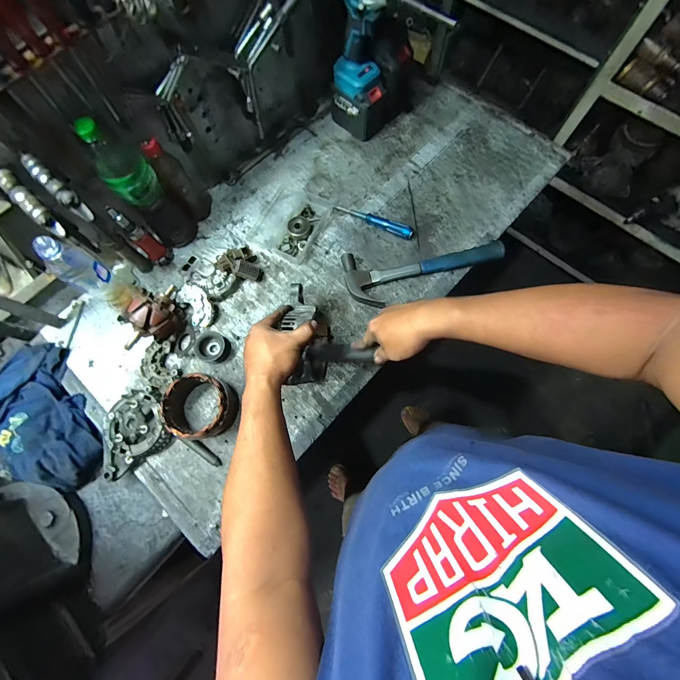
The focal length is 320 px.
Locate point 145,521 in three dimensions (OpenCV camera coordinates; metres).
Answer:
(-0.369, 0.344, 0.600)

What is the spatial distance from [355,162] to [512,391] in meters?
1.259

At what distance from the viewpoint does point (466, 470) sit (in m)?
0.307

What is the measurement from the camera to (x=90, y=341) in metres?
0.669

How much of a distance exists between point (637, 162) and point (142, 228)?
172.6 centimetres

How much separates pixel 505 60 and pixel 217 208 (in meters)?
1.471

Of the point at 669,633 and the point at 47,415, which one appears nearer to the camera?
the point at 669,633

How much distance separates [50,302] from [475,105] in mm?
1083

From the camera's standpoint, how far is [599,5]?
3.687 feet

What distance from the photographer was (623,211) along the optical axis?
1215 mm

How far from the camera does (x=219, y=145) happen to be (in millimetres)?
695

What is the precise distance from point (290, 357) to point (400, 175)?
0.541 m

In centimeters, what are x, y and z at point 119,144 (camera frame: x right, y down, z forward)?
(-36.1, -32.0, 51.8)

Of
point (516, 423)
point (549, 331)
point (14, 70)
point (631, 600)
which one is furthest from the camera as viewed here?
point (516, 423)

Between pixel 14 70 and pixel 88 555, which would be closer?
pixel 14 70

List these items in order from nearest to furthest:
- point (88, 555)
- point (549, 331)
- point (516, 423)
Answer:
1. point (549, 331)
2. point (88, 555)
3. point (516, 423)

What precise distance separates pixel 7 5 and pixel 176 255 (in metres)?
0.405

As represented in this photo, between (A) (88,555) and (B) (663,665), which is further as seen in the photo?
(A) (88,555)

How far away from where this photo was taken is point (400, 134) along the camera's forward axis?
778mm

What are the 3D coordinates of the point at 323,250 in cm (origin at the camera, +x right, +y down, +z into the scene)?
(-3.6, -19.8, 69.8)

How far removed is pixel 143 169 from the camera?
0.533 m

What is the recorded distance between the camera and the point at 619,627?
0.520 ft

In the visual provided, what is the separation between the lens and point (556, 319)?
0.319m
